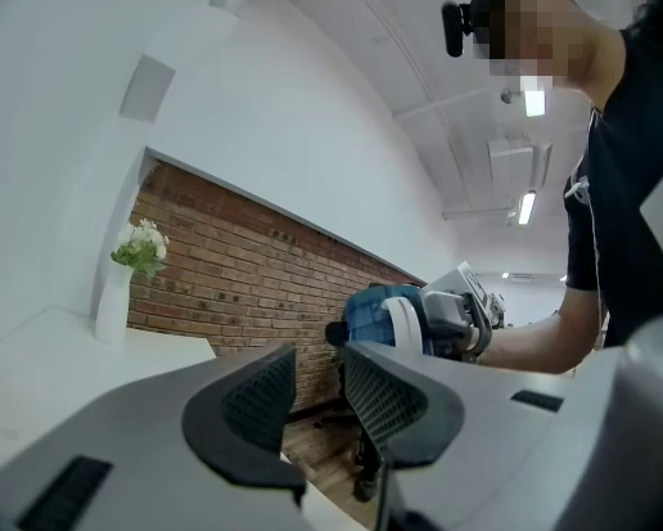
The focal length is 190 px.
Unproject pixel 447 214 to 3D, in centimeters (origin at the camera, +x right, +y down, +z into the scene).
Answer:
(214.2, -91.7, 320.4)

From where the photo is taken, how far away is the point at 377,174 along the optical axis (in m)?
1.53

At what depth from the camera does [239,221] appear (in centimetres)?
88.4

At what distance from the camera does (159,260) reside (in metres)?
0.44

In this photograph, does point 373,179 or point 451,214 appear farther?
point 451,214

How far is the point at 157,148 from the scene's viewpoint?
1.580 feet

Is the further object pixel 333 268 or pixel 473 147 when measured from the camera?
pixel 473 147

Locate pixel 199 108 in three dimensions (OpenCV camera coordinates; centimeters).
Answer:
(-54.2, -64.5, 55.5)

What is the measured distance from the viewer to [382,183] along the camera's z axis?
1598 mm

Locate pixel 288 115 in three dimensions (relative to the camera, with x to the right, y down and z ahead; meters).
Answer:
(-0.230, -0.821, 0.870)

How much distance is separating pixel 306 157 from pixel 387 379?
1.14 m

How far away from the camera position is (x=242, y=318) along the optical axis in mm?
931

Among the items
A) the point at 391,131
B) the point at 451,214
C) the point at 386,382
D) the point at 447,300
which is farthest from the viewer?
the point at 451,214

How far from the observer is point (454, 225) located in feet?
13.23

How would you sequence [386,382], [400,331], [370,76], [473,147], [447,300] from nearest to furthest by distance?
[386,382]
[400,331]
[447,300]
[370,76]
[473,147]

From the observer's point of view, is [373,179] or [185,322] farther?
[373,179]

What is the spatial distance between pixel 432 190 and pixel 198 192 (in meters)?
3.08

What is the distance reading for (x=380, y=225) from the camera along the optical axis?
63.27 inches

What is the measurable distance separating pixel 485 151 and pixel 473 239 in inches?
96.68

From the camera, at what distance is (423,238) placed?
7.996ft

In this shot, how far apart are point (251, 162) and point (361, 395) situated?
3.093ft

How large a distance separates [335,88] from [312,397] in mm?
2364

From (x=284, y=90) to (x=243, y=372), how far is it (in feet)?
4.23
